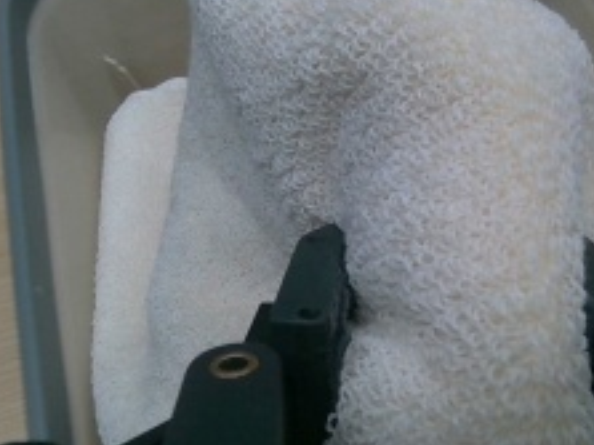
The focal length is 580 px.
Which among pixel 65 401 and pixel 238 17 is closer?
pixel 238 17

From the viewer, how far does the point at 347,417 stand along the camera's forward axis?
79 mm

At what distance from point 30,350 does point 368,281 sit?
0.10 m

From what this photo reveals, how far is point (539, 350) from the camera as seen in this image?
0.236 feet

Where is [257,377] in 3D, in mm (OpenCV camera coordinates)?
(-5, 19, 71)

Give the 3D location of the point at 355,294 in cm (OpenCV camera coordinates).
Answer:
(0.9, 1.1, 9.0)

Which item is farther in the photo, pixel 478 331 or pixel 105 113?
pixel 105 113

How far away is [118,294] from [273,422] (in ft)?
0.41

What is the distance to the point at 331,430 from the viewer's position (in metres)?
0.08

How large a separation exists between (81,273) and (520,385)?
146 millimetres

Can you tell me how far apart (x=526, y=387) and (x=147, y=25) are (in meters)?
0.23

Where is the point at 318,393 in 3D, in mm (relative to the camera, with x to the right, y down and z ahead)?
(3, 23, 78)

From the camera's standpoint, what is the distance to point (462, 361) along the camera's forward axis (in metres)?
0.07

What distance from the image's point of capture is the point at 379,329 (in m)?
0.09

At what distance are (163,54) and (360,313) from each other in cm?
20.5

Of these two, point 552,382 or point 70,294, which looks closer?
point 552,382

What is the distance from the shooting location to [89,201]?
0.21 m

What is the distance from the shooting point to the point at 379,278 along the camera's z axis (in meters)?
0.09

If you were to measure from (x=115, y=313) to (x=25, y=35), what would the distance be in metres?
0.10

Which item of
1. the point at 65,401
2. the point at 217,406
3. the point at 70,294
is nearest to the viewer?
the point at 217,406

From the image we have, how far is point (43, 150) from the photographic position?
0.19 m

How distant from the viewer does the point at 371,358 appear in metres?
0.08

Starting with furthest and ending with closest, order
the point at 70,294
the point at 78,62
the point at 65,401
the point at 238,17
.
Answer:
the point at 78,62, the point at 70,294, the point at 65,401, the point at 238,17
